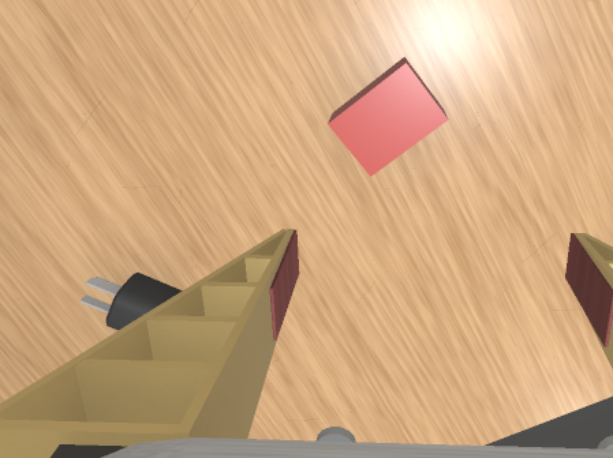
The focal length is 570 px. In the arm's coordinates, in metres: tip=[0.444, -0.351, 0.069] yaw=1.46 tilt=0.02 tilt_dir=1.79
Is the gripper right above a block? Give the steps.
Block: pixel (387, 117)
Where the gripper would land: (412, 136)
Offset right in the image ≈ -0.012 m
Offset up in the image ≈ 0.010 m
Image right, in the arm's axes = (cos(yaw), sin(yaw)) = (cos(1.46), sin(1.46)) = (0.111, 0.994)
Image up, in the arm's axes = (-sin(yaw), cos(yaw)) = (-0.994, 0.111)
Move = offset right · image right + offset up · image up = -0.012 · (0.111, 0.994) + 0.010 · (-0.994, 0.111) = (-0.011, -0.011) m
New position = tip + move = (0.444, -0.351) + (-0.011, -0.011) = (0.433, -0.362) m
Length of the move = √((-0.011)² + (-0.011)²) = 0.016 m
Lined up (within 0.02 m)? 0.016 < 0.02, so yes
